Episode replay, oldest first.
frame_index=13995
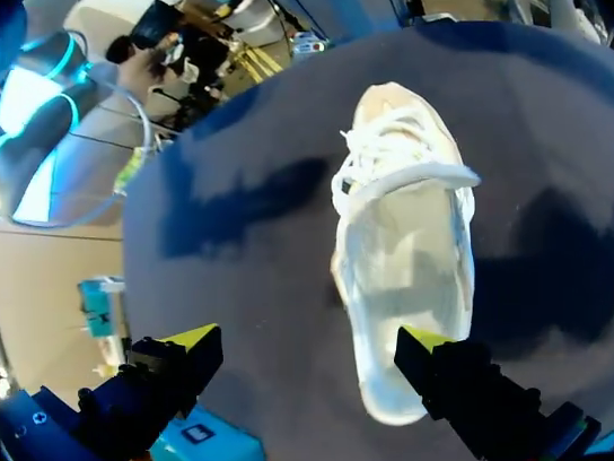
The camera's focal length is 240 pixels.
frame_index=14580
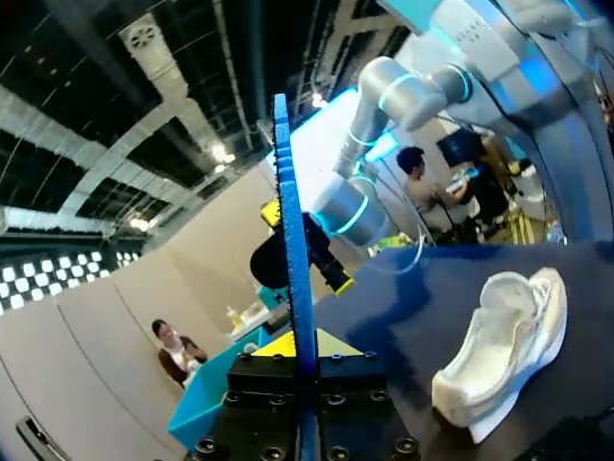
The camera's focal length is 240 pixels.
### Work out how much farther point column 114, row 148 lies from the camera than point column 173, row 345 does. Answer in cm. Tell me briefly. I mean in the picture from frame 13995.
I'd say 133.6 centimeters.

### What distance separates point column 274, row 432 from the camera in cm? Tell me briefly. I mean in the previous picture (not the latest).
It's roughly 28.6 centimeters from the lens.

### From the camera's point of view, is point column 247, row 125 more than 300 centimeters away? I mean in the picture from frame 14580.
Yes.

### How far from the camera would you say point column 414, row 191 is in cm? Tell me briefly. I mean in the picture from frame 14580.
191.7 centimeters, roughly.

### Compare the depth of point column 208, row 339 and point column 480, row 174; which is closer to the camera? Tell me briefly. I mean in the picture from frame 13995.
Point column 208, row 339.

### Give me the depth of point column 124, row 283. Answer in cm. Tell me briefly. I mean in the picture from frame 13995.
66.6 centimeters, roughly.

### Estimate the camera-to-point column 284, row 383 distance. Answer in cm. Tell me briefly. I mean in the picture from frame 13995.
It's roughly 28.4 centimeters from the lens.

